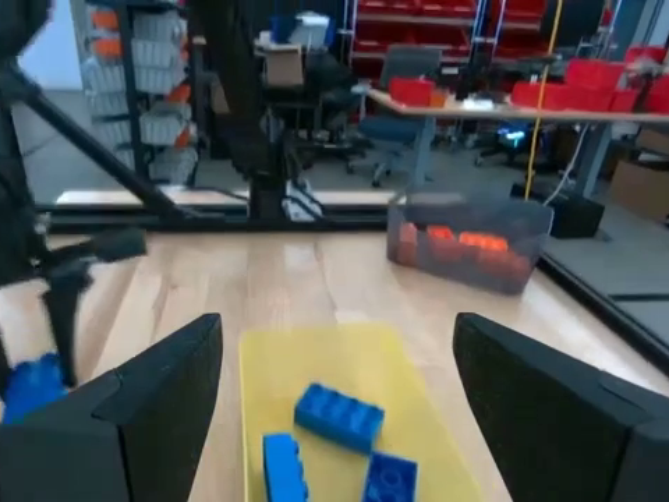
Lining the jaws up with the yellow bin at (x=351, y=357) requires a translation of 3.7 cm right and 15.6 cm down.
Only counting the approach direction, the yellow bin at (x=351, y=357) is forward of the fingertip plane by 22.4 cm.
